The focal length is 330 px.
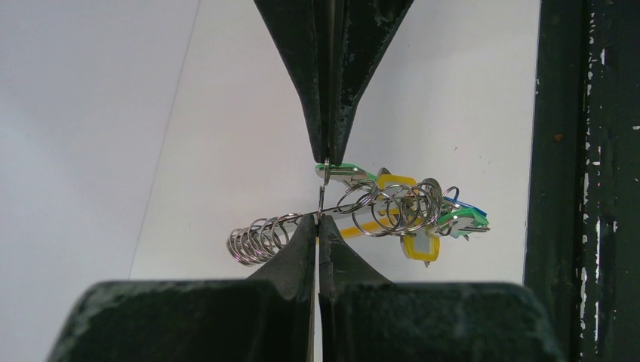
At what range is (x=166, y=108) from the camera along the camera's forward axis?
73.1 cm

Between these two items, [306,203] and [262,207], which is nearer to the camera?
[306,203]

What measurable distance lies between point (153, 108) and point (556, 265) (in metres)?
0.753

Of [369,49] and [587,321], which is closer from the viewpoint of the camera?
[369,49]

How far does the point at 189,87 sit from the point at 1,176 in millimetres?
359

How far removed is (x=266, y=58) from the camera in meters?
0.578

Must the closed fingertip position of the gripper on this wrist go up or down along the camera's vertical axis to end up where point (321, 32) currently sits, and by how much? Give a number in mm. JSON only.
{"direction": "up", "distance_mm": 61}

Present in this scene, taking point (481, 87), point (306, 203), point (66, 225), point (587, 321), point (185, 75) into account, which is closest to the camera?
point (587, 321)

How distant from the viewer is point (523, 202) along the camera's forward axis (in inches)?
11.71

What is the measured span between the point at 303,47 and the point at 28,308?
28.37 inches

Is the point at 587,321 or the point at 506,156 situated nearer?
the point at 587,321

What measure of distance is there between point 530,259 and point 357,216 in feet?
0.687

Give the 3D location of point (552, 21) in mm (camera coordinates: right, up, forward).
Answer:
(231, 163, 323)

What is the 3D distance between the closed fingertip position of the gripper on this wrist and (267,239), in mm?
47

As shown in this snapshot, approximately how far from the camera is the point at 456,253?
321mm

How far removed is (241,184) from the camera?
0.538 metres

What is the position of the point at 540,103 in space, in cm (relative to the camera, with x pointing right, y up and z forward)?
(21.2, 7.8, 31.3)

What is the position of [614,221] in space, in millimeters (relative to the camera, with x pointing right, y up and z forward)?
(232, -30, 256)

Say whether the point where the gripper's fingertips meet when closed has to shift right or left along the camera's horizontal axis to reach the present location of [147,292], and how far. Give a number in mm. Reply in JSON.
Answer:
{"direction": "left", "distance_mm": 16}

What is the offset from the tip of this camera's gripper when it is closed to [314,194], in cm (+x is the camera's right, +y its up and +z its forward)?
(-0.9, 0.2, 29.4)

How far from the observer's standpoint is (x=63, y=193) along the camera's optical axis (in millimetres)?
584

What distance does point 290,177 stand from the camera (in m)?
0.476

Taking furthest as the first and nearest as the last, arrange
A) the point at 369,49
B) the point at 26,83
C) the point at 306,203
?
the point at 26,83
the point at 306,203
the point at 369,49

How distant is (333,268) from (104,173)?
0.701 metres

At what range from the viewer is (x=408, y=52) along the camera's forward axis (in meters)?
0.408

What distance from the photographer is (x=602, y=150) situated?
0.271 metres

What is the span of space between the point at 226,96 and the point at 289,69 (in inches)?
22.19
